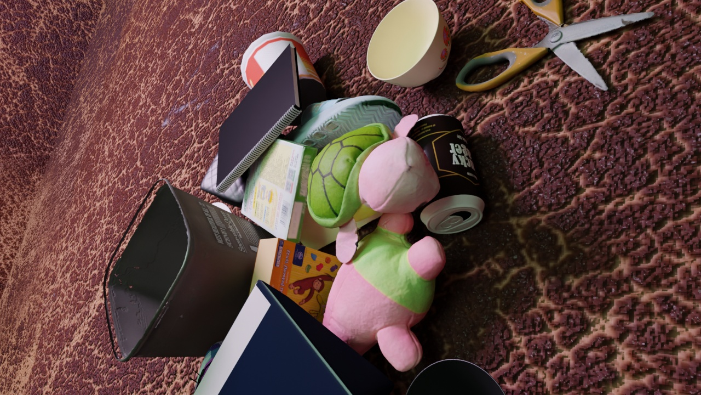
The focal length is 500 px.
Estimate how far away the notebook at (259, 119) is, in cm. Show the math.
Edges: (292, 46), (219, 192)
Physical size ~ 25.0 cm
Apparent size = sqrt((292 - 219)**2 + (192 - 46)**2) = 163 px
Depth = focal length * physical size / apparent size = 500 * 25.0 / 163 = 76.7 cm
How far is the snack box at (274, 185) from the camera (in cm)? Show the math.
Edges: (287, 140), (269, 232)
Physical size ~ 13.6 cm
Apparent size = sqrt((287 - 269)**2 + (232 - 140)**2) = 94 px
Depth = focal length * physical size / apparent size = 500 * 13.6 / 94 = 72.3 cm
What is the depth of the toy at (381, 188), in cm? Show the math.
Edges: (313, 219), (422, 149)
Physical size ~ 14.8 cm
Apparent size = sqrt((422 - 313)**2 + (219 - 149)**2) = 130 px
Depth = focal length * physical size / apparent size = 500 * 14.8 / 130 = 56.9 cm
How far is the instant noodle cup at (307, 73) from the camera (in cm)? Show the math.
Edges: (264, 34), (303, 110)
Physical size ~ 14.6 cm
Apparent size = sqrt((303 - 264)**2 + (110 - 34)**2) = 85 px
Depth = focal length * physical size / apparent size = 500 * 14.6 / 85 = 85.9 cm
